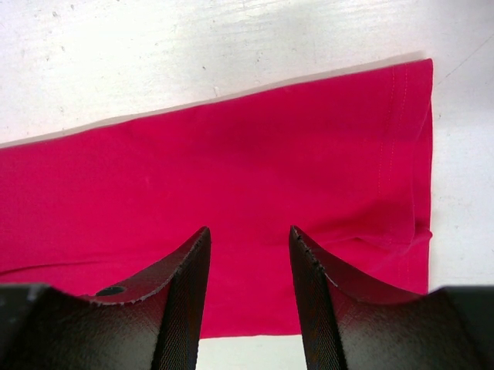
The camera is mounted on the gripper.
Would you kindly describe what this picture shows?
Two dark gripper fingers reach over a folded piece of red fabric lying on a pale, whitish surface.
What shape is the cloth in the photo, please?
The visible part of the cloth is roughly rectangular, with a fold along its lower side.
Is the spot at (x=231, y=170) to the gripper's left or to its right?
Left
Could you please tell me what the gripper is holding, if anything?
Nothing appears to be held.
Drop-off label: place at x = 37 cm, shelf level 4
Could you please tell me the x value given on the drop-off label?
The x value on the label is 37 cm.
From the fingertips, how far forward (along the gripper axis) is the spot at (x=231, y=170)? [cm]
About 7.3cm
